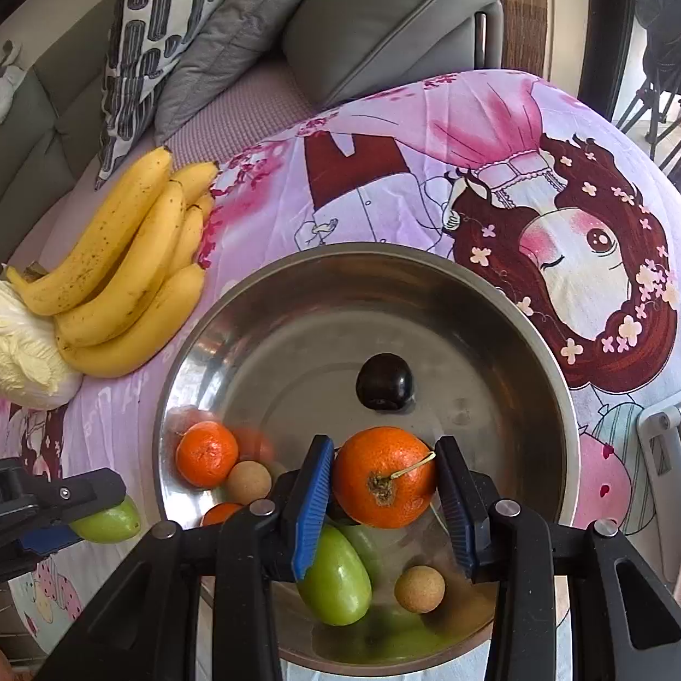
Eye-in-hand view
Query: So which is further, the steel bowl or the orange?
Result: steel bowl
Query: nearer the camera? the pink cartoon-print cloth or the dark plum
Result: dark plum
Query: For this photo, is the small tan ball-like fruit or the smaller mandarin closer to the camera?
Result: small tan ball-like fruit
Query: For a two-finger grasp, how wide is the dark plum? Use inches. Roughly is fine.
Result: 1
